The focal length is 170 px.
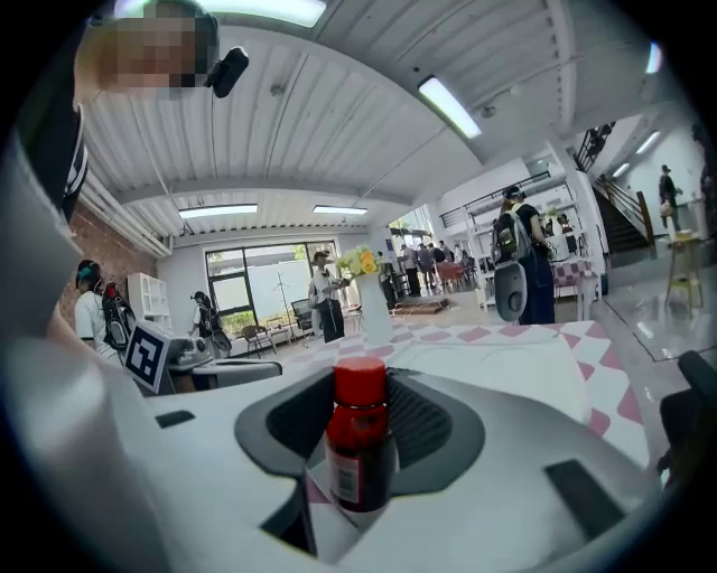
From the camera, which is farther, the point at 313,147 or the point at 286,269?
the point at 286,269

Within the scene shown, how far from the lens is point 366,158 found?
2.317 meters

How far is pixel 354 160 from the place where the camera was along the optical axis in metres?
2.324

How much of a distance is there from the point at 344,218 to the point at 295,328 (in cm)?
301.9

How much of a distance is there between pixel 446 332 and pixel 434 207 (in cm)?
565.5

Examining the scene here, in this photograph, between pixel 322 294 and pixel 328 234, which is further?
pixel 328 234

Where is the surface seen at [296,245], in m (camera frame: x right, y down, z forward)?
(-1.698, -0.995, 4.409)

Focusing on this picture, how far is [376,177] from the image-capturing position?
2.890 metres

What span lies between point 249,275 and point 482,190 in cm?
824.0

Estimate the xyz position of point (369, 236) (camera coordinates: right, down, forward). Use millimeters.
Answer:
(316, -1353, 4932)

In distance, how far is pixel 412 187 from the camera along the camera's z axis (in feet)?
11.192

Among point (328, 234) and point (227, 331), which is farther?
point (328, 234)

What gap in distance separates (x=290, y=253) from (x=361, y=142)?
3229 mm

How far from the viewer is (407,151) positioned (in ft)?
7.444

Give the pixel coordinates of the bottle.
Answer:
(361,448)

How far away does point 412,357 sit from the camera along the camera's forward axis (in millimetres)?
244

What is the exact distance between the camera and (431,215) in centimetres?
490.7

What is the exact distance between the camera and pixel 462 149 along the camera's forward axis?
2143mm
